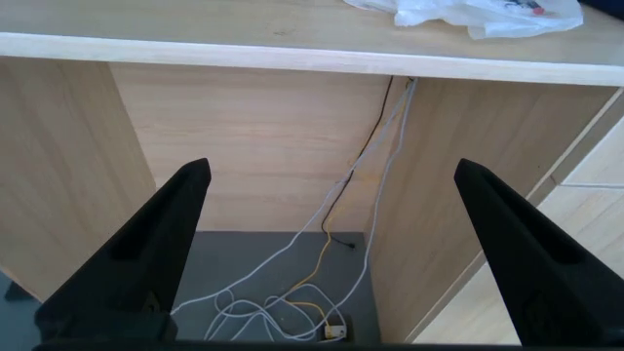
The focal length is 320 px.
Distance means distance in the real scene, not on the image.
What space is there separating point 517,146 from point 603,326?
0.460 meters

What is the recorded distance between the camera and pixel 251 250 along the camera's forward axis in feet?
3.846

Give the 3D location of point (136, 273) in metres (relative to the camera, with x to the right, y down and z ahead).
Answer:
(-0.043, 0.021, 0.077)

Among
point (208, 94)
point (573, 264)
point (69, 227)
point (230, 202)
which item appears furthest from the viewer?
point (230, 202)

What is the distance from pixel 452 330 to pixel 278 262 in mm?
604

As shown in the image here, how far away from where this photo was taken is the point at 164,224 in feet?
0.301

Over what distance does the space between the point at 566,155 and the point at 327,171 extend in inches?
26.73

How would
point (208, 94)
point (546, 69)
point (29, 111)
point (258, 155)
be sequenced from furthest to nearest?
1. point (258, 155)
2. point (208, 94)
3. point (29, 111)
4. point (546, 69)

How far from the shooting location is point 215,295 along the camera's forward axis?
106.8 centimetres

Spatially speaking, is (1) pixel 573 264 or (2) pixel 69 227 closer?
(1) pixel 573 264

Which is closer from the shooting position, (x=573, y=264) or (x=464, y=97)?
(x=573, y=264)

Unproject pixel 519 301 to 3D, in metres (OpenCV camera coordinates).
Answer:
(0.060, 0.033, 0.092)

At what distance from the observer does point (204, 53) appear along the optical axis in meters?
0.260

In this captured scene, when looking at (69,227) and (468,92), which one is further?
(69,227)

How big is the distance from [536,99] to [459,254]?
0.304 meters

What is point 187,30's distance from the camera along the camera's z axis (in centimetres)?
27.2

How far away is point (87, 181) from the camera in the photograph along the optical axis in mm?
695

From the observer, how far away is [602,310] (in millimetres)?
69

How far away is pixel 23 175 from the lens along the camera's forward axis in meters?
0.542

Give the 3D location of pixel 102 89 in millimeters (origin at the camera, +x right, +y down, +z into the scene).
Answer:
(-478, -221, 726)

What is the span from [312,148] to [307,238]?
40.4 centimetres

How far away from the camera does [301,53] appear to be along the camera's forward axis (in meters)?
0.262

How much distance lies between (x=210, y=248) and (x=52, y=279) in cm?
56.9
